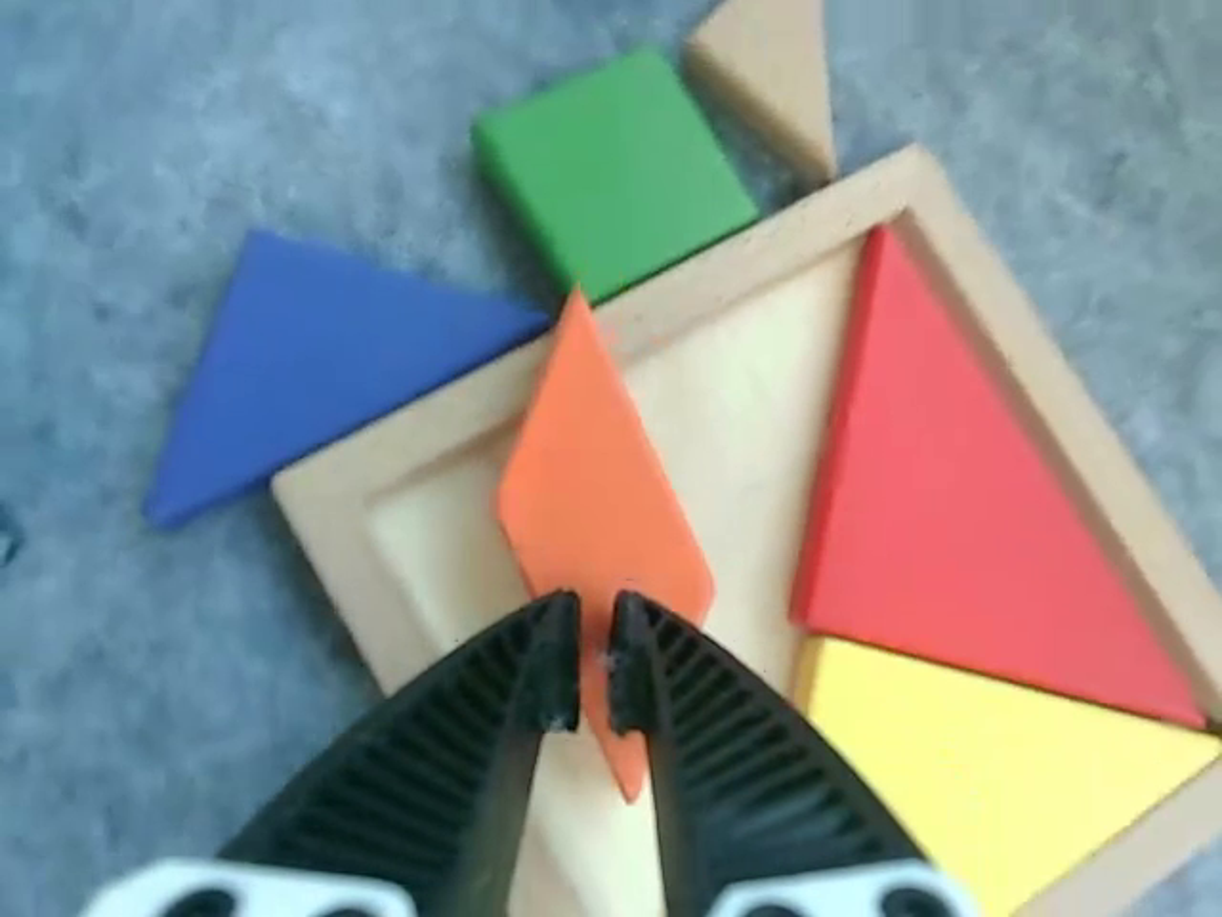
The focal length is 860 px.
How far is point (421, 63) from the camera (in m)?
0.121
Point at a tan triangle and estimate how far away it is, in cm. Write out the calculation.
Position in the image: (774, 79)
Edges: (716, 98), (830, 88)
Size in pixels = √((830 - 716)² + (98 - 88)²) = 114 px
True size ≈ 1.7 cm
Depth = focal length · true size / size in pixels = 860 · 1.7 / 114 = 12.8 cm
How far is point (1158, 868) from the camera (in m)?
0.119
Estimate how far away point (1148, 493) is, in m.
0.125
